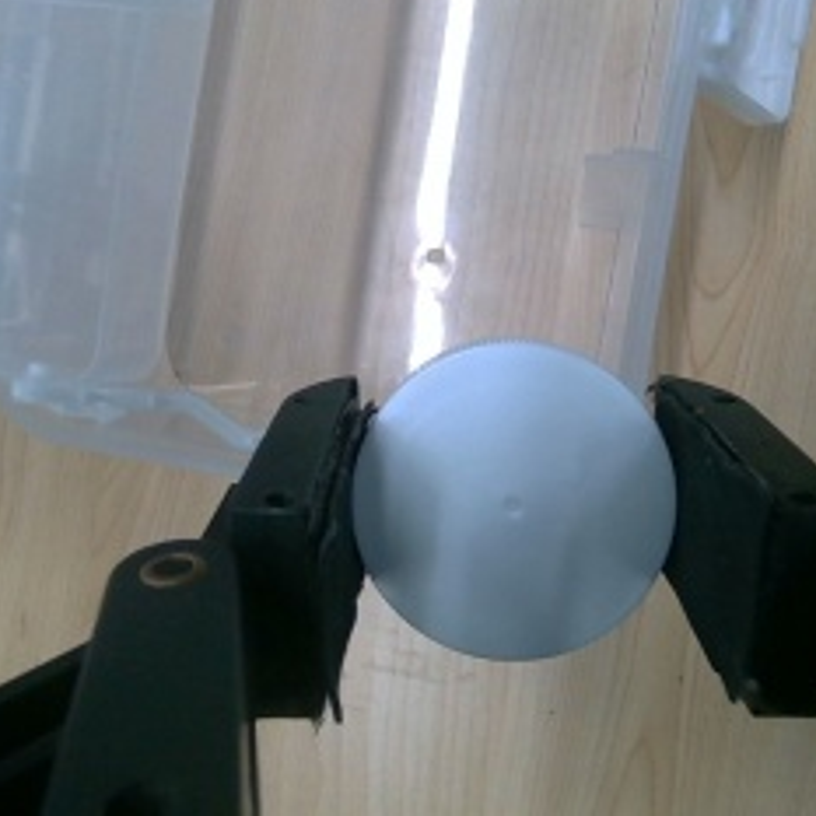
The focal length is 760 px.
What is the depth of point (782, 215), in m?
0.276
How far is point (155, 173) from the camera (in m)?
0.313
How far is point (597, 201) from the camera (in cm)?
28.6
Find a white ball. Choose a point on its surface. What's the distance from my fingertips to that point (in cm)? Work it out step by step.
Where the fingertips would meet: pixel (496, 446), depth ≈ 11.4 cm
White ball: pixel (513, 495), depth ≈ 8.9 cm
Ahead = object depth - fingertip depth = 8.9 - 11.4 = -2.5 cm
Right of the fingertips ≈ 0.0 cm
Down from the fingertips ≈ 0.4 cm
Total distance = √(ahead² + right² + down²) = √((-2.5)² + 0.0² + 0.4²) = 2.5 cm
